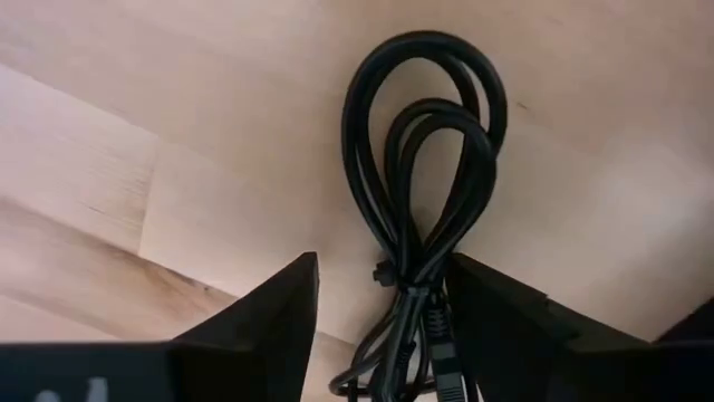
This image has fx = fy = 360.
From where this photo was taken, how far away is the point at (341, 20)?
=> 8.2 cm from the camera.
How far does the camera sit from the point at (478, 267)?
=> It's 9.1 cm away.
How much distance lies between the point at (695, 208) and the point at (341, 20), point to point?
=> It's about 10.3 cm.
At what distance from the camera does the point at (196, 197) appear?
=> 10.7 cm from the camera.
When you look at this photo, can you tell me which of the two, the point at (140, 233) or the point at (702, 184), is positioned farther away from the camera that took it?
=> Probably the point at (140, 233).
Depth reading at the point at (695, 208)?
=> Roughly 9.4 cm.
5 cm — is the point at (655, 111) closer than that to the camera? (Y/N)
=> N.
